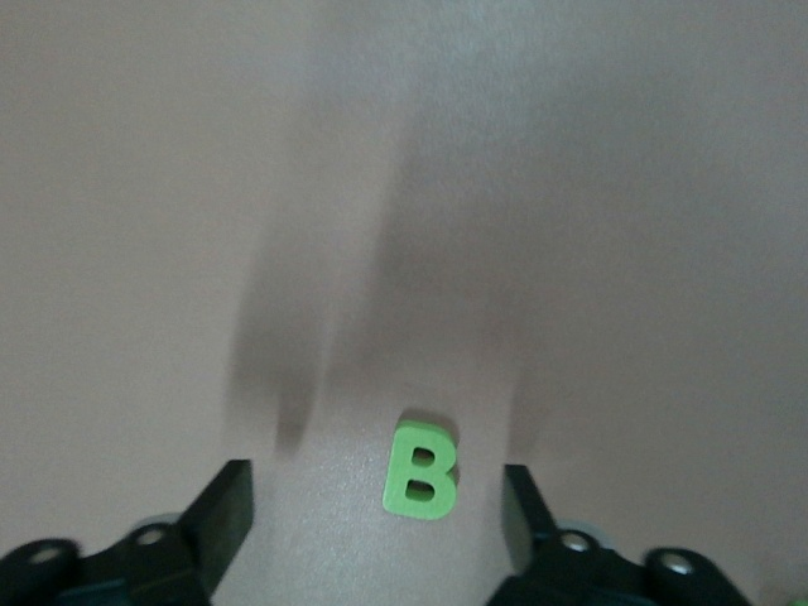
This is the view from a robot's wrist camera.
the green letter at (419,489) from gripper fingertips:
2 cm.
